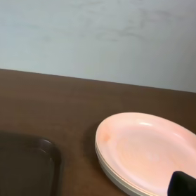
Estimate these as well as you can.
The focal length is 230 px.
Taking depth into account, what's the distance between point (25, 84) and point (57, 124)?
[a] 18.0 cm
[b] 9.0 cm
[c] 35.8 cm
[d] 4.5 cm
[a]
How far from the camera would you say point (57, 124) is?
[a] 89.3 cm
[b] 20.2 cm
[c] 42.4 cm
[c]
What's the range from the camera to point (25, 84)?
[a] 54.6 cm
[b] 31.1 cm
[a]
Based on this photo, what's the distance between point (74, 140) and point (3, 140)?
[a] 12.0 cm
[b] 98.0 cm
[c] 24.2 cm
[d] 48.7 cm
[a]
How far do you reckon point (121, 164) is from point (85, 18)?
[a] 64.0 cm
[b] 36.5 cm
[b]
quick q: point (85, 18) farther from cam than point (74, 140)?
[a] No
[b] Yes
[b]
